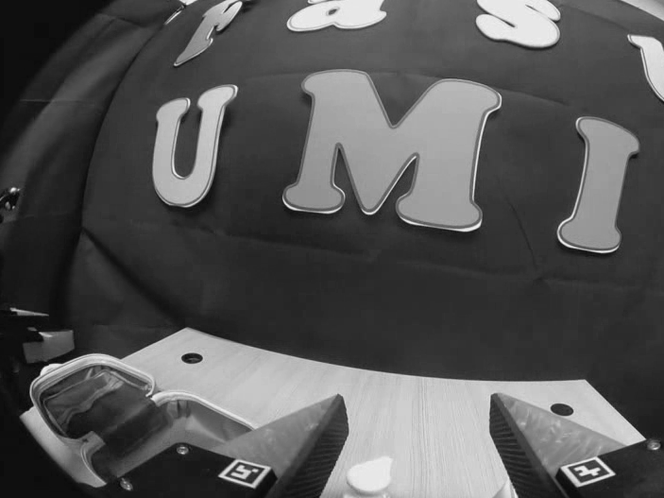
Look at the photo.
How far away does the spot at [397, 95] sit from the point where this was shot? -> Around 456 millimeters
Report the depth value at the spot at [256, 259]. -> Around 605 millimeters
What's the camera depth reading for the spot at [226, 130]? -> Around 568 millimeters
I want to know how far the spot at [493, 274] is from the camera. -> Around 474 millimeters
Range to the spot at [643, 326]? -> Around 381 millimeters
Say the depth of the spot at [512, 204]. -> Around 434 millimeters
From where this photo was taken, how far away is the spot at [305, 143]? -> Around 516 millimeters
